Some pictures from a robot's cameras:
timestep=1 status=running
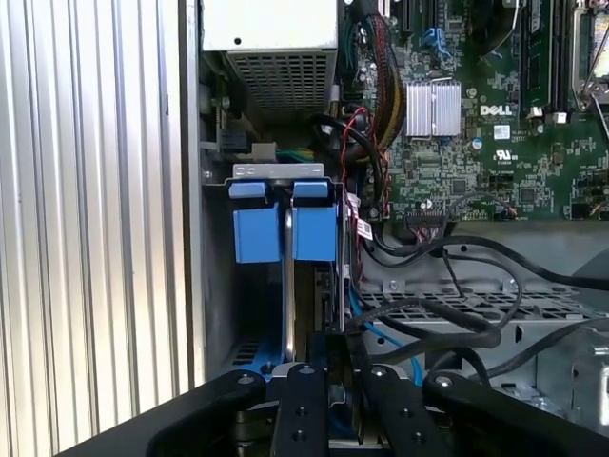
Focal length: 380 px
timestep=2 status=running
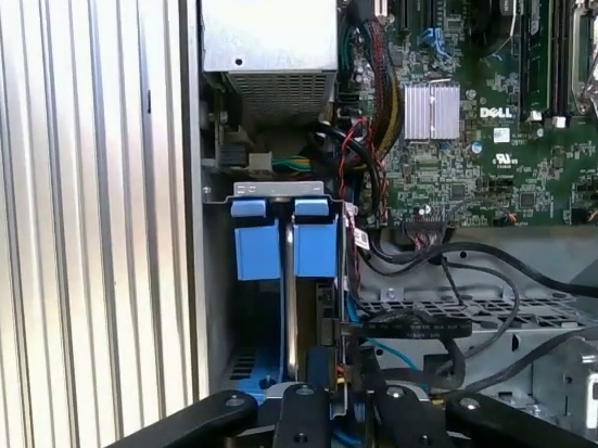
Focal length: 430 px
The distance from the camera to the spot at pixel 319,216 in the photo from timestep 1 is 18.5 cm.
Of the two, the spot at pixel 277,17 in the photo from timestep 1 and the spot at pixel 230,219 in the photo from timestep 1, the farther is the spot at pixel 230,219 in the photo from timestep 1.
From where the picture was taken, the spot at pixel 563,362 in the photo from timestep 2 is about 24.1 cm away.
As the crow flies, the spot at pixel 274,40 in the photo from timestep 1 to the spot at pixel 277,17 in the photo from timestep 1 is 1.0 cm.
